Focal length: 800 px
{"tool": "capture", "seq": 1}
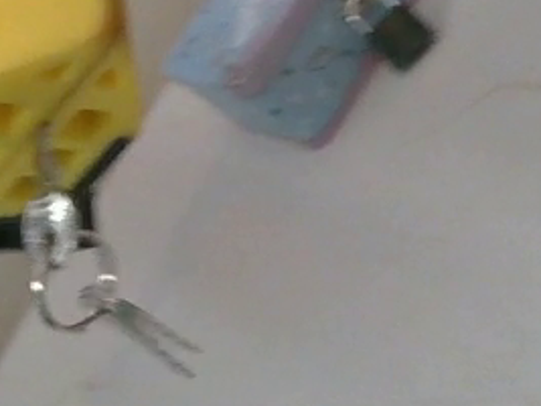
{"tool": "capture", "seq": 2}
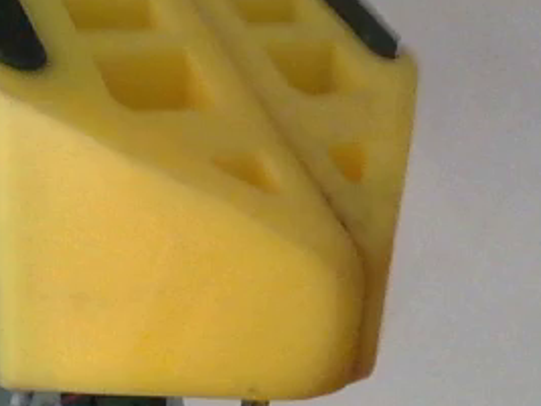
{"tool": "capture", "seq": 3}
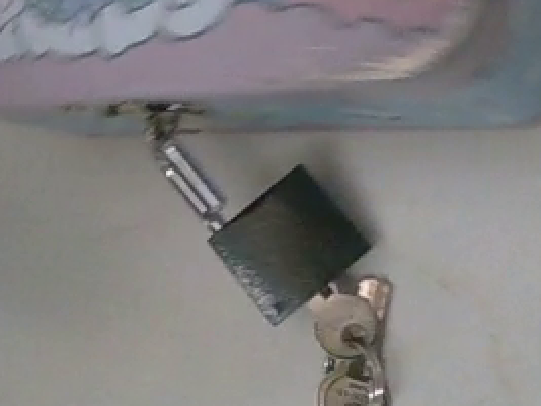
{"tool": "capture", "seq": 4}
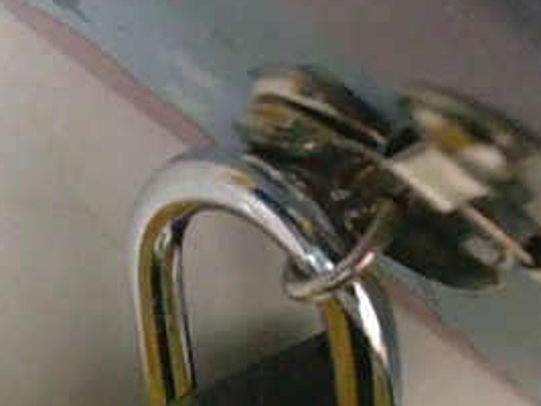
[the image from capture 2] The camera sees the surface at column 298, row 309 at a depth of 7 cm.
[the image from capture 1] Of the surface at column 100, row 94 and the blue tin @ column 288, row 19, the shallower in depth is the surface at column 100, row 94.
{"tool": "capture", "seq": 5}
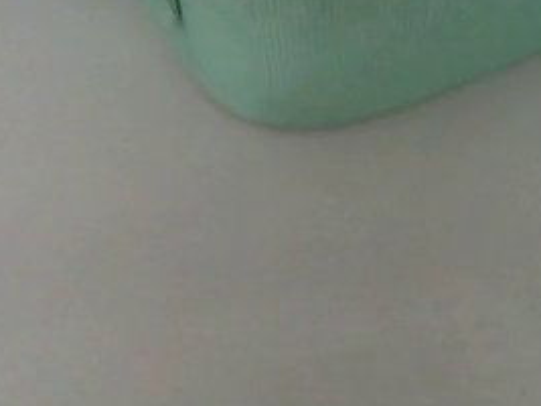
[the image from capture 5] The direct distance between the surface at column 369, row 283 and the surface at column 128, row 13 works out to 9 cm.
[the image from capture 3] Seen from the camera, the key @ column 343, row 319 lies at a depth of 21 cm.
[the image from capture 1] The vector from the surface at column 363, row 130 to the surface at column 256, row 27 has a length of 9 cm.
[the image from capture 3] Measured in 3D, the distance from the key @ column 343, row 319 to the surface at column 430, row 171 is 4 cm.
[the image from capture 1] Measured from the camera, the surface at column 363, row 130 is 48 cm away.
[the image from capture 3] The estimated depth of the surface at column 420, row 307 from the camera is 20 cm.
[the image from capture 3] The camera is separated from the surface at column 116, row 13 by 16 cm.
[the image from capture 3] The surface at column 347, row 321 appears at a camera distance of 20 cm.
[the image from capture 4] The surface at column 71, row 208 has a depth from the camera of 9 cm.
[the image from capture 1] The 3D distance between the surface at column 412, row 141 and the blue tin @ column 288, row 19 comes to 10 cm.
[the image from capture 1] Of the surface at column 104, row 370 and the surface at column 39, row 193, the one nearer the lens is the surface at column 39, row 193.
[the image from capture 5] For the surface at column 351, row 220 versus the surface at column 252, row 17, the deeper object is the surface at column 351, row 220.
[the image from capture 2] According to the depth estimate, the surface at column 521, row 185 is 30 cm from the camera.
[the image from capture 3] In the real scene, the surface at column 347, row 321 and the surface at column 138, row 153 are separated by 9 cm, point to point.
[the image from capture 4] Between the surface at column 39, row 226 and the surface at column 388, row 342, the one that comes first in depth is the surface at column 388, row 342.
